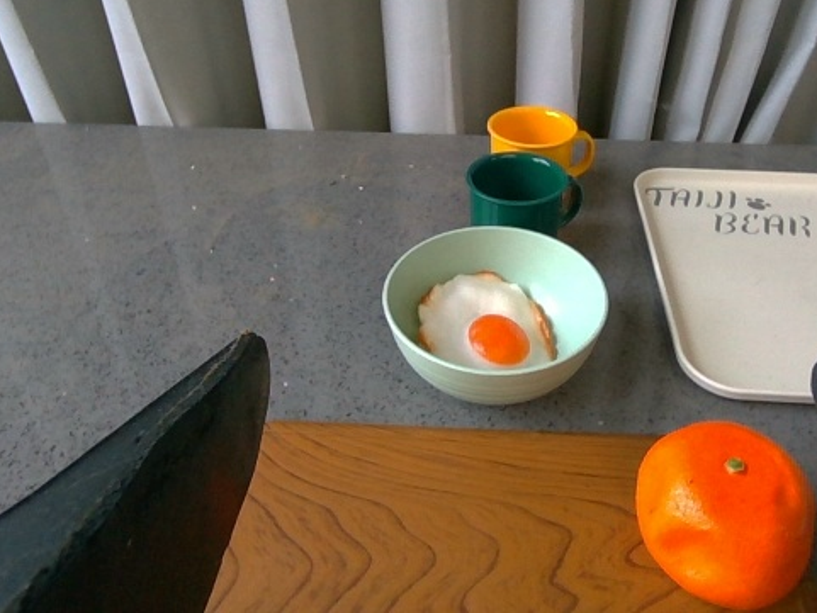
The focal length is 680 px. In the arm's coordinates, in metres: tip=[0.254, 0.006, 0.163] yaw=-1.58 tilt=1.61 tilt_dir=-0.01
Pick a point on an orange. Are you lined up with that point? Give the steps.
Orange: at (726, 513)
Spot straight below the gripper: below the picture
Gap right in the picture ≈ 0.093 m
Gap up in the picture ≈ 0.098 m
Picture right, in the arm's axes = (cos(yaw), sin(yaw)) = (cos(-1.58), sin(-1.58)) = (-0.009, -1.000)
Picture up, in the arm's axes = (-sin(yaw), cos(yaw)) = (1.000, -0.009)
Move = gap right · picture right + gap up · picture up = 0.093 · (-0.009, -1.000) + 0.098 · (1.000, -0.009) = (0.097, -0.094) m
Target = tip + move = (0.254, 0.006) + (0.097, -0.094) = (0.351, -0.088) m
Distance to move = √(0.097² + (-0.094)²) = 0.135 m
Lined up (within 0.02 m)? 0.135 ≥ 0.02, so no
